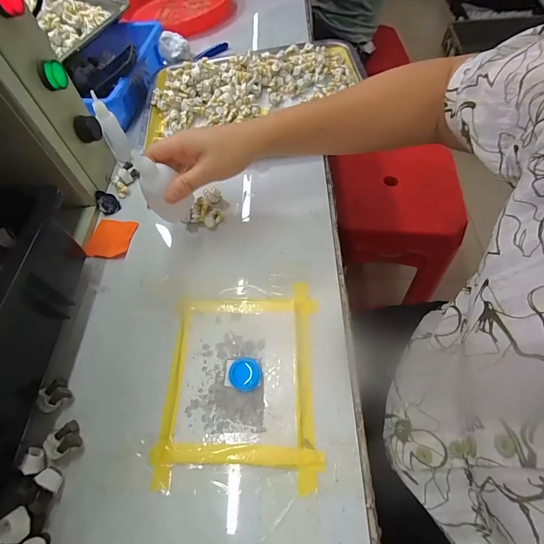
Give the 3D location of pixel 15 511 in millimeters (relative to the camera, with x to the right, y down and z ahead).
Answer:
(-199, 185, 234)

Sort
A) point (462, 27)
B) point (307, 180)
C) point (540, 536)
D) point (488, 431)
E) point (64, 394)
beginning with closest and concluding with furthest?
1. point (540, 536)
2. point (488, 431)
3. point (64, 394)
4. point (307, 180)
5. point (462, 27)

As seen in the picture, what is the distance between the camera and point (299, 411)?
0.918 feet

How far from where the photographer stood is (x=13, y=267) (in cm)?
30.9

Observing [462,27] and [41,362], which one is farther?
[462,27]

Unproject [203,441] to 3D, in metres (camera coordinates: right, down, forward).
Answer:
(-0.060, 0.144, 0.268)

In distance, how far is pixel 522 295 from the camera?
8.40 inches

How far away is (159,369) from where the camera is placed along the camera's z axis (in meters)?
0.307

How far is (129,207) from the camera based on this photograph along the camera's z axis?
41.7 cm

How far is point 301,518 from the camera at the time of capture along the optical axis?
0.241 metres

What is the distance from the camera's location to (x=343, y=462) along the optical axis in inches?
10.26

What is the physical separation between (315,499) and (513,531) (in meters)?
0.123

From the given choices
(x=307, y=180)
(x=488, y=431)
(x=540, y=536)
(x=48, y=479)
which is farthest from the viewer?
(x=307, y=180)

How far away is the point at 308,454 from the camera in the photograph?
263 millimetres

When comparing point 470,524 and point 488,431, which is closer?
point 488,431

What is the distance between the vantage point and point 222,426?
27.4cm

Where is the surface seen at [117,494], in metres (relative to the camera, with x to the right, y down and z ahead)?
(-0.128, 0.182, 0.253)

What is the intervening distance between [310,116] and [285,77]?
0.858 ft

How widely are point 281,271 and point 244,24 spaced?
669 millimetres

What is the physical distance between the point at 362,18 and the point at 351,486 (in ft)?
3.806

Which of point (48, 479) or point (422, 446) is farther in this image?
point (422, 446)

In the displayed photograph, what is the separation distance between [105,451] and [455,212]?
29.67 inches

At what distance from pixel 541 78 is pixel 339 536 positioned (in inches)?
13.91
